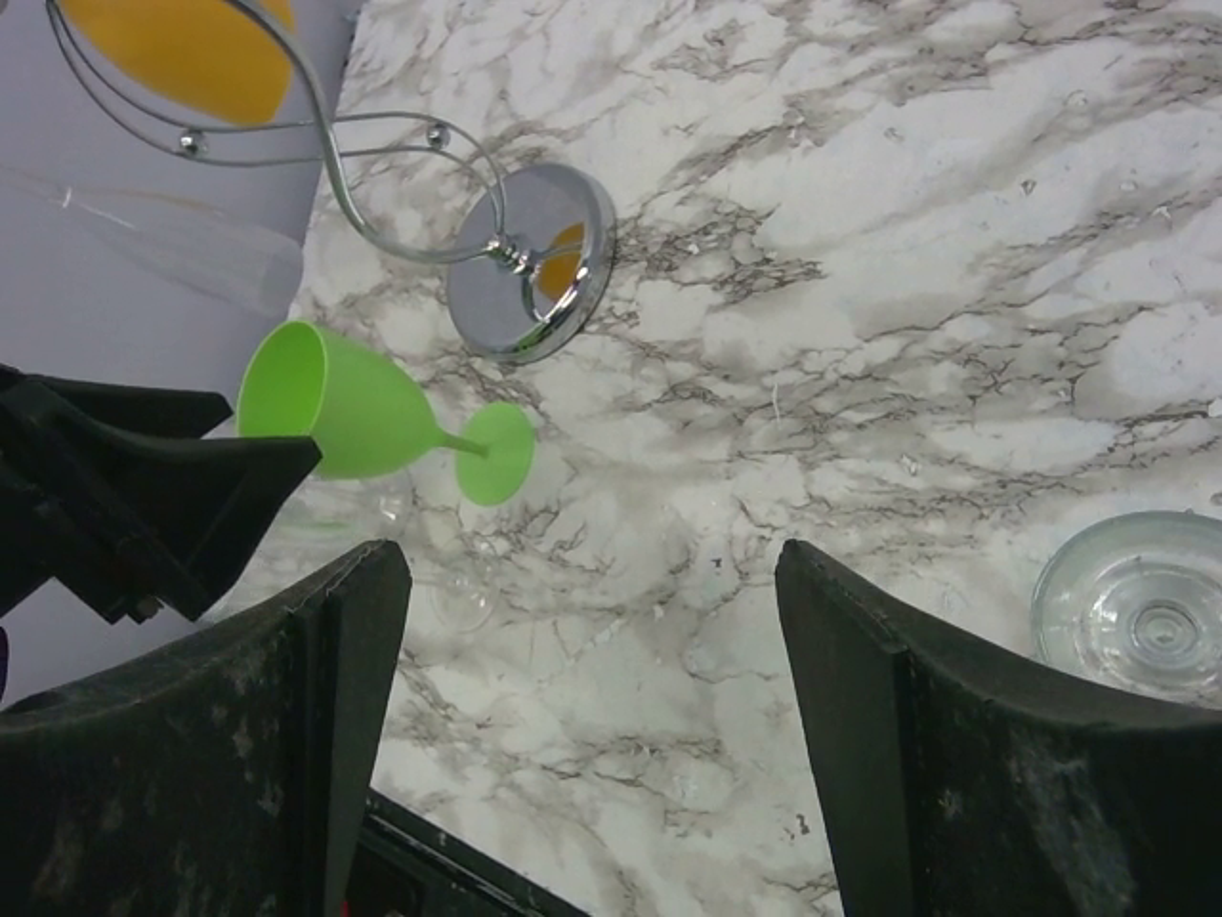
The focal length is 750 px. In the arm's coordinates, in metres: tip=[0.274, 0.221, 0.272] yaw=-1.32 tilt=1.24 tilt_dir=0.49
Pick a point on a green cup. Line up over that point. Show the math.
Green cup: at (384, 434)
Spot straight below the gripper: (921, 632)
Error right in the picture ≈ -0.240 m
Error up in the picture ≈ 0.113 m
Picture right, in the arm's axes = (cos(yaw), sin(yaw)) = (cos(-1.32), sin(-1.32)) = (0.248, -0.969)
Picture up, in the arm's axes = (-sin(yaw), cos(yaw)) = (0.969, 0.248)
Move = error right × picture right + error up × picture up = -0.240 × (0.248, -0.969) + 0.113 × (0.969, 0.248) = (0.050, 0.261) m
New position = tip + move = (0.274, 0.221) + (0.050, 0.261) = (0.324, 0.482) m
Distance to move = √(0.050² + 0.261²) = 0.266 m
Already lined up (within 0.02 m)? 0.266 ≥ 0.02, so no
